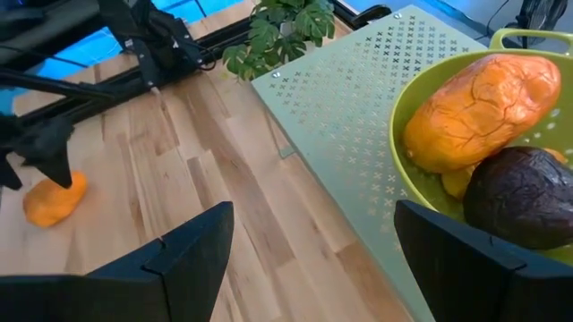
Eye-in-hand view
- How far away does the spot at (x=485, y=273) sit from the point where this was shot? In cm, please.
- 6.4 cm.
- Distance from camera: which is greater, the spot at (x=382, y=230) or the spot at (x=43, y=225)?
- The spot at (x=43, y=225).
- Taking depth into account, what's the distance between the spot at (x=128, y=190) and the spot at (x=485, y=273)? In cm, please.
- 50.8 cm.
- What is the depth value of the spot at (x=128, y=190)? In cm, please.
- 46.6 cm.
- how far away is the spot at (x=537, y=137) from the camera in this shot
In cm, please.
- 21.0 cm.
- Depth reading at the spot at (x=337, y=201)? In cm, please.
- 23.3 cm.
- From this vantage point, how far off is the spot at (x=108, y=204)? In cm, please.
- 45.6 cm.
